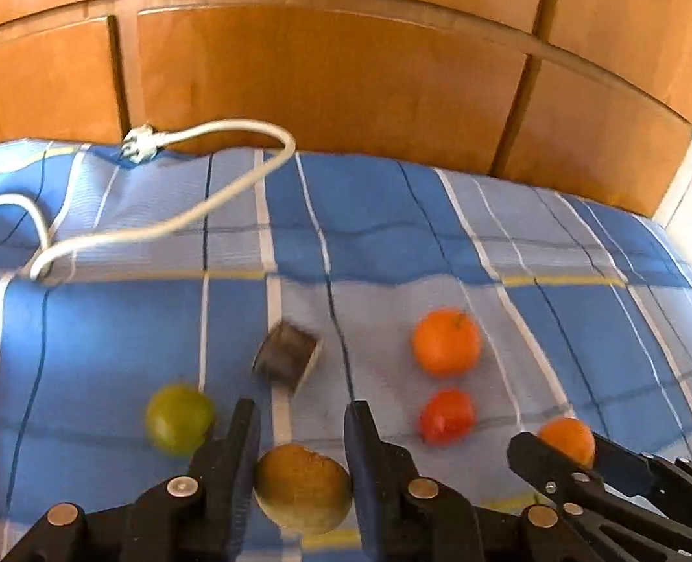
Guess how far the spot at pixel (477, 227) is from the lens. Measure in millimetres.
328 millimetres
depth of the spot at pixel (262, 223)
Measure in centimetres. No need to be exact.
27 centimetres
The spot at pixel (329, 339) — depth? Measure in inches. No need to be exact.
9 inches
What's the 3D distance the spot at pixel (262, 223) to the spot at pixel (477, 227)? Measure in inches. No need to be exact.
7 inches
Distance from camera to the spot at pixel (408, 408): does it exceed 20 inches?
no
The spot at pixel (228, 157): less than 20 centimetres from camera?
no
